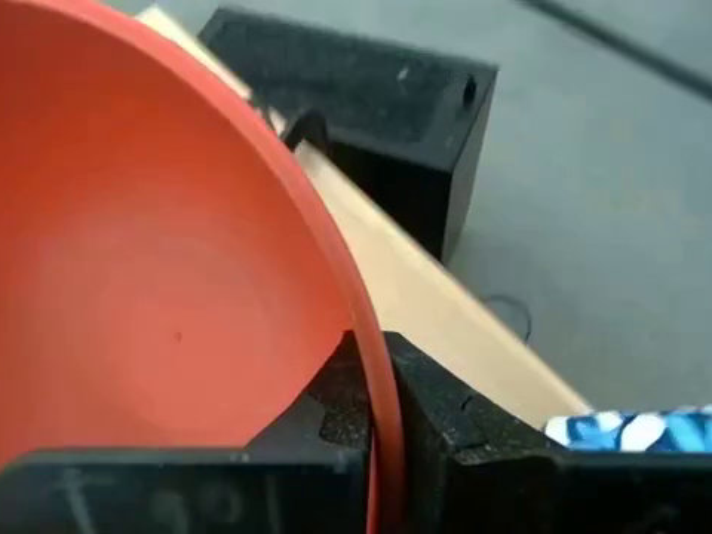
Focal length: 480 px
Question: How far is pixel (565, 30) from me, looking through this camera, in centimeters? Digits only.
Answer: 174.5

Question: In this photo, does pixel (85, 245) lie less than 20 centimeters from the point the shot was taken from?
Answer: yes

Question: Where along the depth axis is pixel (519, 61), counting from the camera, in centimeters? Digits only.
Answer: 169.4

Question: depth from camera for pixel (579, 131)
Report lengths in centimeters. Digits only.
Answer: 154.9

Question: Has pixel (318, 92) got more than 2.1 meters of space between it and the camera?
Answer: no

